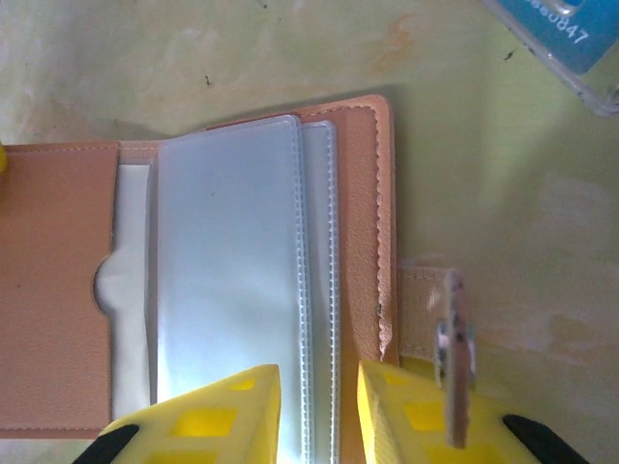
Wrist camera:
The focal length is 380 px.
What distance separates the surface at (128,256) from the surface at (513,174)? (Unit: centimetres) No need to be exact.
12
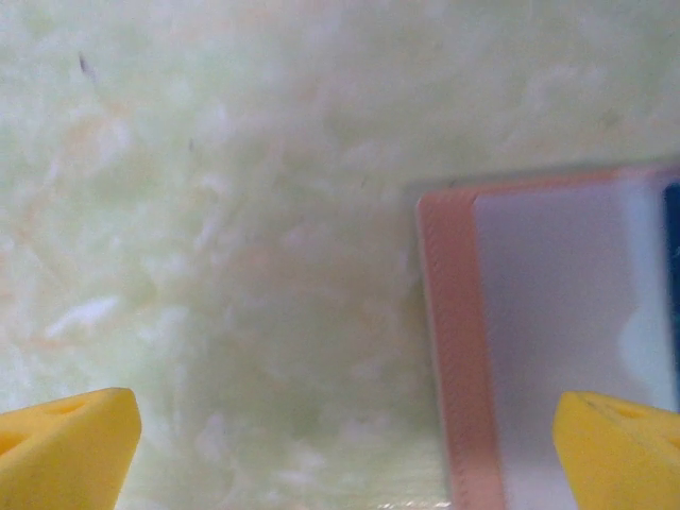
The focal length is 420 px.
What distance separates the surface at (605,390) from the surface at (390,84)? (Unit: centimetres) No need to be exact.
12
